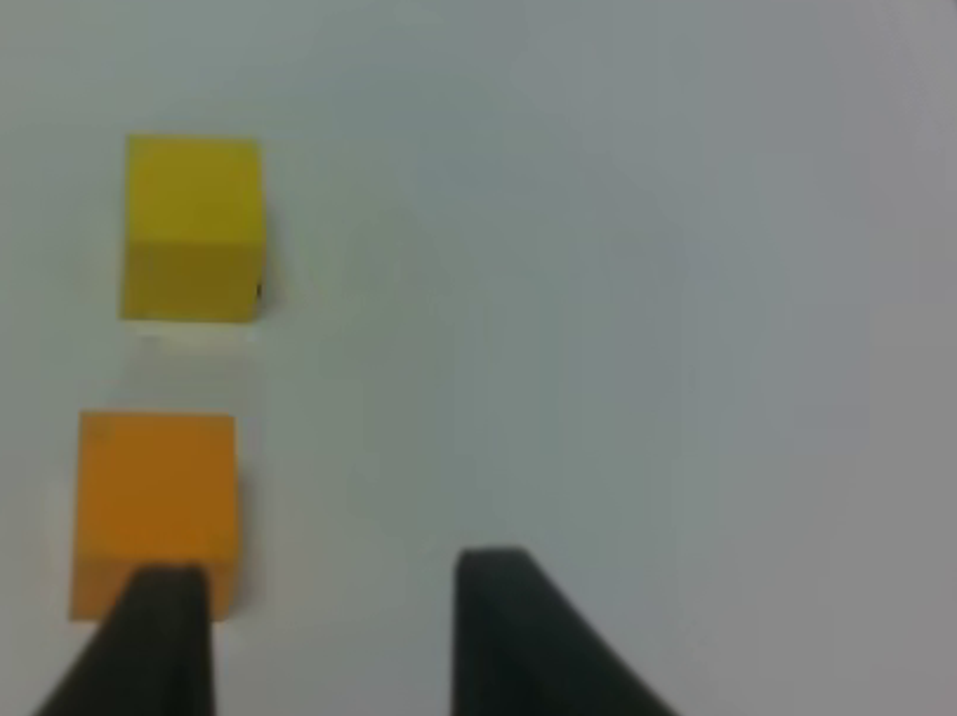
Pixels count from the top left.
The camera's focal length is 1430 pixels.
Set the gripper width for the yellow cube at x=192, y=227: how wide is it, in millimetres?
39 mm
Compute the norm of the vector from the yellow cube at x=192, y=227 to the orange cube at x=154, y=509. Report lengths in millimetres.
88 mm
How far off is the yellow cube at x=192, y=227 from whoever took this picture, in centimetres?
40.4 cm
